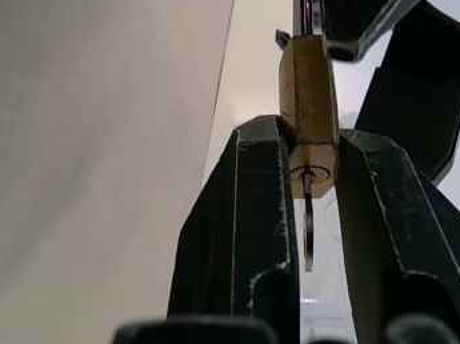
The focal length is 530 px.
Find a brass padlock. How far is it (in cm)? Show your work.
Location: (307, 88)
Opposite edges: (284, 125), (338, 120)
Size in pixels = √((338 - 284)² + (125 - 120)²) = 54 px
Actual size ≈ 1.0 cm
Distance from the camera = focal length × actual size / size in pixels = 530 × 1.0 / 54 = 9.8 cm
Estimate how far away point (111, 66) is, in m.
0.26
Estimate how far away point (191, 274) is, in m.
0.06
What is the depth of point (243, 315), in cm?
6.0
